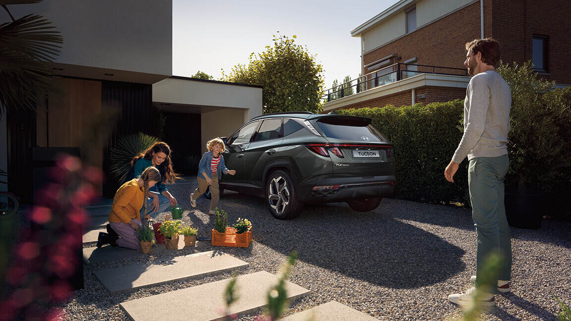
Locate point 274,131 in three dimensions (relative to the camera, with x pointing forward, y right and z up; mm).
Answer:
(6891, -201, 522)

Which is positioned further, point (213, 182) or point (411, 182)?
point (411, 182)

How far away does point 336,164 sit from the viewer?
5730 millimetres

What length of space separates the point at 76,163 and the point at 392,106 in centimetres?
758

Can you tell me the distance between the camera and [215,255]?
441cm

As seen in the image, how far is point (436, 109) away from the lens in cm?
796

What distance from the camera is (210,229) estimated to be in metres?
5.76

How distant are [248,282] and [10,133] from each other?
7.36 meters

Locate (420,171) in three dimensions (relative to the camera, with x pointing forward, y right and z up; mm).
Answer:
(8398, 2962, -245)

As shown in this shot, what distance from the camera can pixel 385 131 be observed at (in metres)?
9.21

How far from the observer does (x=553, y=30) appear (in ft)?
55.6

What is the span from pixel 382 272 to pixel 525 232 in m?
3.10

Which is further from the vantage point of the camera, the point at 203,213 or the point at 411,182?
the point at 411,182

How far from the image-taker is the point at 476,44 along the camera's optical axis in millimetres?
3316

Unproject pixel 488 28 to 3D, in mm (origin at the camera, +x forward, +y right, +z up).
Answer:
(16078, 8520, 5524)

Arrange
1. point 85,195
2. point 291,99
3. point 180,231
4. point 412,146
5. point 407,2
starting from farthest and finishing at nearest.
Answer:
point 407,2 → point 291,99 → point 412,146 → point 180,231 → point 85,195

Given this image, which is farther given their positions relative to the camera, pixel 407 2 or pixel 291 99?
pixel 407 2

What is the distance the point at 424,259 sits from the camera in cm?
435

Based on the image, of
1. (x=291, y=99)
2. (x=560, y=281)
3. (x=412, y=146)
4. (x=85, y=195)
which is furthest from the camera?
(x=291, y=99)

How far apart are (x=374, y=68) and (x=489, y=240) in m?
22.2

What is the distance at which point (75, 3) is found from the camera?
7.71m

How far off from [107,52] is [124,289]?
6.27 meters

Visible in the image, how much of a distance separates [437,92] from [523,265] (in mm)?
12062
